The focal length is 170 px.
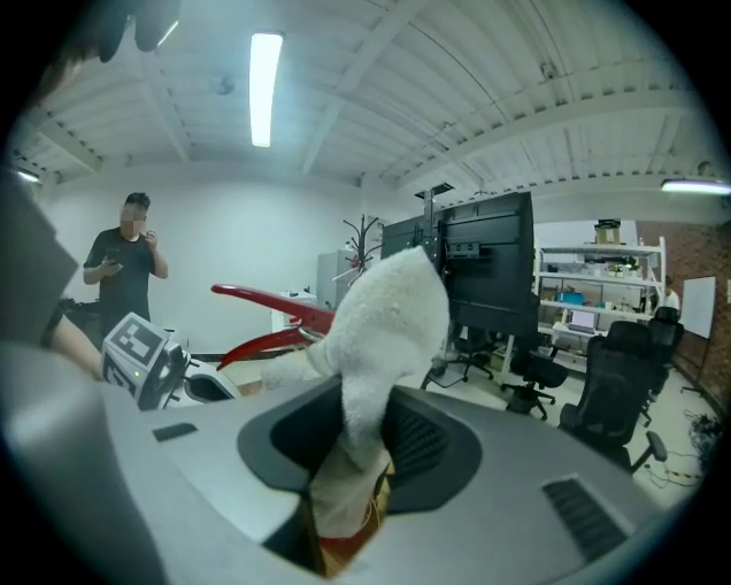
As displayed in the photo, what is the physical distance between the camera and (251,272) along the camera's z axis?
1.997m

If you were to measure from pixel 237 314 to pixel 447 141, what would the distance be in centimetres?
343.5

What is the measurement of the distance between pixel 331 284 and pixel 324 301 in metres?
0.294

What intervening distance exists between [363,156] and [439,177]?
3.940 feet

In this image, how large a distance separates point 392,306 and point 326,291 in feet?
6.830

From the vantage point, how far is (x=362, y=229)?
1423 mm

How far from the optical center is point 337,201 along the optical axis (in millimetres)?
2451

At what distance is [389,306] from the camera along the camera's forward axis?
83mm

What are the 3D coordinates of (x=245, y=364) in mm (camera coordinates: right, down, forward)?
(-1649, 1002, 2002)

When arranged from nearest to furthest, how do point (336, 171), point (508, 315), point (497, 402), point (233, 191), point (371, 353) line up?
point (371, 353)
point (508, 315)
point (497, 402)
point (233, 191)
point (336, 171)

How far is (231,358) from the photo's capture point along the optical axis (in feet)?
0.398

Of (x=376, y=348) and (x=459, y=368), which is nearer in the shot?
(x=376, y=348)

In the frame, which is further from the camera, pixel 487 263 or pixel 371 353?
pixel 487 263

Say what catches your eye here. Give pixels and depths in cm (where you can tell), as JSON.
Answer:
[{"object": "person standing", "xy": [128, 266]}, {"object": "cloth", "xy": [384, 331], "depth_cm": 8.4}, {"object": "lever", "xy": [274, 301], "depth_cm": 12.8}]

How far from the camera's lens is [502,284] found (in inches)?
27.82

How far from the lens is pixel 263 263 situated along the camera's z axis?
2.061m

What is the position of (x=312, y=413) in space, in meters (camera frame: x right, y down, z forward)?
(-0.024, 0.055, 0.068)

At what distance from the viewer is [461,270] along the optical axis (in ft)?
2.946
